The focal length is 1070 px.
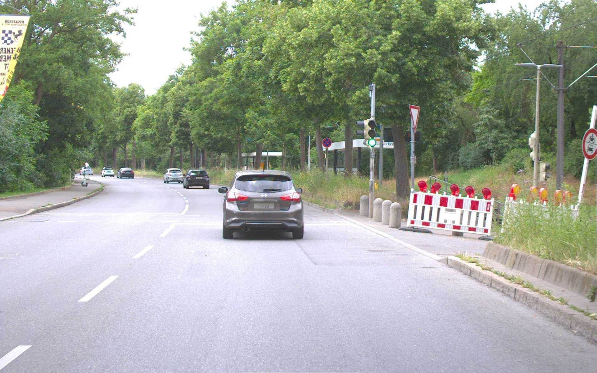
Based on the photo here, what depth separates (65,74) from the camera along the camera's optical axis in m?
60.2

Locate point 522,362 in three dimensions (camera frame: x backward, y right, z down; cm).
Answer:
(-858, 182, 144)

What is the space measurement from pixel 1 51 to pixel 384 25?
73.8 ft

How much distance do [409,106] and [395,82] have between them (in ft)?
4.63

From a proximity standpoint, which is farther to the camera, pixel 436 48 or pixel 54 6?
pixel 54 6

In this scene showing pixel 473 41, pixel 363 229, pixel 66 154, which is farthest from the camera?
pixel 66 154

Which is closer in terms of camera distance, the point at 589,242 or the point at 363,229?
the point at 589,242

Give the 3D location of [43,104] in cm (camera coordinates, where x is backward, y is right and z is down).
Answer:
(-5429, -1286, -394)

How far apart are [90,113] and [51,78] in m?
5.63

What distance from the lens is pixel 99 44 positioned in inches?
2422

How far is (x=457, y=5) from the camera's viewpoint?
34141 millimetres

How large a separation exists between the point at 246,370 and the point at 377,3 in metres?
27.9

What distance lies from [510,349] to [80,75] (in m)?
54.0

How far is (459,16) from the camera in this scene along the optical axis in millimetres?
33643

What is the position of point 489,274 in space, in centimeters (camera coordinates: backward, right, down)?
(-1440, 261, 123)

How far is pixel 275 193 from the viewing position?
72.9ft

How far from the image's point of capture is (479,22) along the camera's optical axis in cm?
3364

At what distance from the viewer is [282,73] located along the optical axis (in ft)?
139

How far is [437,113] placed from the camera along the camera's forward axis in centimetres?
3477

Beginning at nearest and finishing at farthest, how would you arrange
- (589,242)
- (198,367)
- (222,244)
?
1. (198,367)
2. (589,242)
3. (222,244)

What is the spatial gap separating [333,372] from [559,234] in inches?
242

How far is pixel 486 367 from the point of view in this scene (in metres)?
8.45
